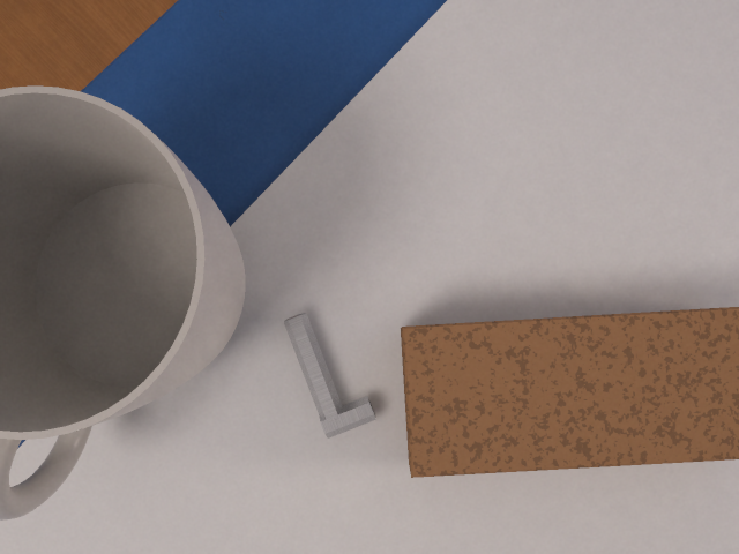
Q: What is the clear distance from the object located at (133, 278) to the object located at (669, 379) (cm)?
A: 6.0 centimetres
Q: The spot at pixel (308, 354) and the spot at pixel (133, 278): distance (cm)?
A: 7.7 centimetres
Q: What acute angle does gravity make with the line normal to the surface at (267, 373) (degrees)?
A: 0 deg
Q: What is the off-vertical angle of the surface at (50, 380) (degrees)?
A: 6 deg
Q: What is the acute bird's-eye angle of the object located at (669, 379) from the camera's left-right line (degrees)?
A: 3 deg
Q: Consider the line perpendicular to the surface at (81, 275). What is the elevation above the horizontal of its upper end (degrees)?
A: 90 deg
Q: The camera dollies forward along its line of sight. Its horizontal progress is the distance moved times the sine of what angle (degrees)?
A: 5 deg
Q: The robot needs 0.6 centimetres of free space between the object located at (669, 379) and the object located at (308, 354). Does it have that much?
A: Yep
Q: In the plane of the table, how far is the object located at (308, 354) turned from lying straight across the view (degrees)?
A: 69 deg
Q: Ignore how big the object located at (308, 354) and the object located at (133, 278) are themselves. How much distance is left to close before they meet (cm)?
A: 1.7 centimetres
